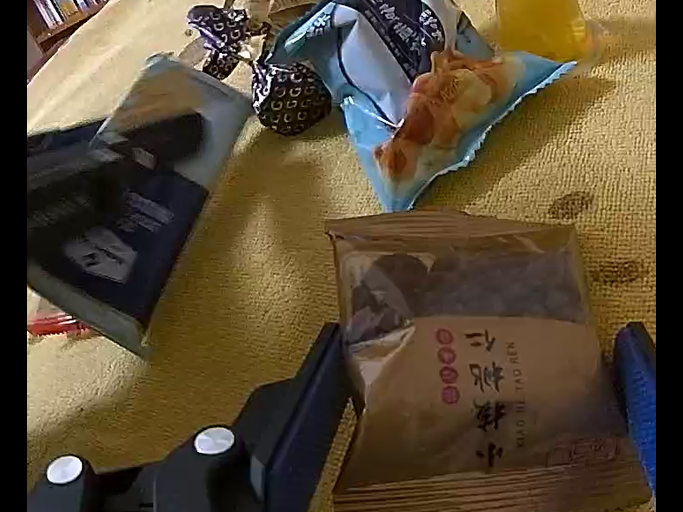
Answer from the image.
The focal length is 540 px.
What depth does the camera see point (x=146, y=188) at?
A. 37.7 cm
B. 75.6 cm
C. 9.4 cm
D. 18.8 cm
D
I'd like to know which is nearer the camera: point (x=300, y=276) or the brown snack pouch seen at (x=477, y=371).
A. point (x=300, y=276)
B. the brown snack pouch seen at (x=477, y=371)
B
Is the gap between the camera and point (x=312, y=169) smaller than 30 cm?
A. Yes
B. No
A
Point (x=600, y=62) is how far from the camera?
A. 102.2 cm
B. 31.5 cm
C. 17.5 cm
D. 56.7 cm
C
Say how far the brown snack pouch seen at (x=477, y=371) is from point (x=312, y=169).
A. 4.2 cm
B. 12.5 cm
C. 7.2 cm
B
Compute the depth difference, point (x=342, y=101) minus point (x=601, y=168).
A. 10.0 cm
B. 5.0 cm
B
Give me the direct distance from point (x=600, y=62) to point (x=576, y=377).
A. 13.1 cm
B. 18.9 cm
A
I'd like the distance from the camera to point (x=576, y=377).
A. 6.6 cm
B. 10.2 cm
B
